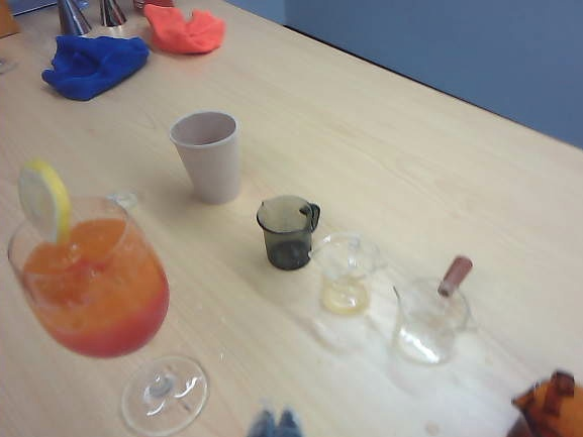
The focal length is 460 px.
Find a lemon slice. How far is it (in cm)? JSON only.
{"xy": [44, 199], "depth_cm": 25.6}
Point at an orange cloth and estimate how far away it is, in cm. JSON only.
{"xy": [199, 35], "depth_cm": 86.0}
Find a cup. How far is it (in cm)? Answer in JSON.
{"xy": [215, 179], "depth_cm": 53.7}
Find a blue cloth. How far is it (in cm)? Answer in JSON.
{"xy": [89, 66], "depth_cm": 78.4}
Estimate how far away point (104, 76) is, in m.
0.765
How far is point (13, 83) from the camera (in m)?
0.795
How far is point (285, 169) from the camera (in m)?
0.618
